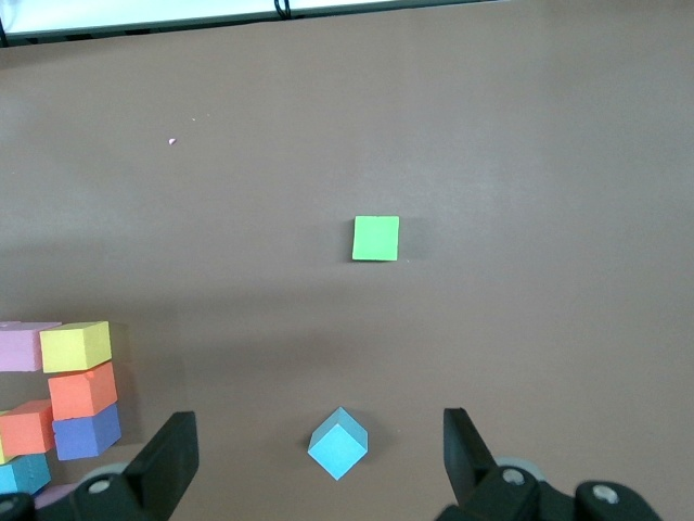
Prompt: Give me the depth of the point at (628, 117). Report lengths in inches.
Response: 23.4 in

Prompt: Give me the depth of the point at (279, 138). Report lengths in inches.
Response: 24.3 in

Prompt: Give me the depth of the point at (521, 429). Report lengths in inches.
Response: 24.6 in

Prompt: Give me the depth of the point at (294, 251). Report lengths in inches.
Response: 24.6 in

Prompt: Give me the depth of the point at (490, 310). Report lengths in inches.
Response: 24.3 in

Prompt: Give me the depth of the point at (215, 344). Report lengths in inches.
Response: 25.1 in

